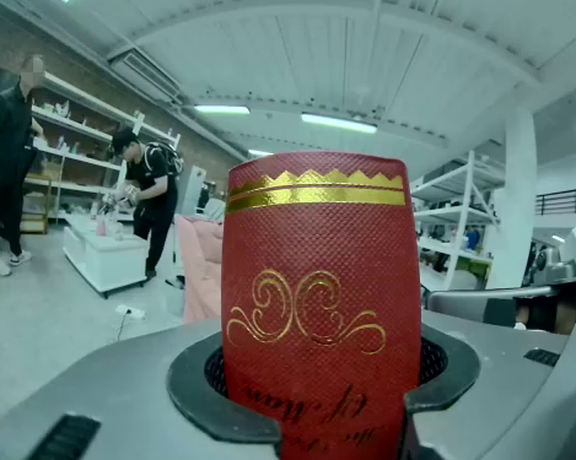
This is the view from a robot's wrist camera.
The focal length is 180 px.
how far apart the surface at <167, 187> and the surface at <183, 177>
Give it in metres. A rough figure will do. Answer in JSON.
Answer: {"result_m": 3.3}
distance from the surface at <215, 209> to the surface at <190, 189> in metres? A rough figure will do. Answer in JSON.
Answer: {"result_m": 0.8}
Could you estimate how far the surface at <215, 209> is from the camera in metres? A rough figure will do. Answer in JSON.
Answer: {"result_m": 4.4}
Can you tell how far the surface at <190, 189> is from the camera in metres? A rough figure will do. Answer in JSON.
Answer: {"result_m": 4.4}
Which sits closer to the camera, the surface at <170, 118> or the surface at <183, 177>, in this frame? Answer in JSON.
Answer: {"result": "surface at <170, 118>"}
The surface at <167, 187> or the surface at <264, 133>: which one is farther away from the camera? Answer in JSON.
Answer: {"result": "surface at <264, 133>"}
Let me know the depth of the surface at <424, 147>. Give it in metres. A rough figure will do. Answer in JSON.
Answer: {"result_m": 2.8}
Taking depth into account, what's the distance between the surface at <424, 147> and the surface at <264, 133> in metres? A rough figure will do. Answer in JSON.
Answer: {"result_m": 3.8}
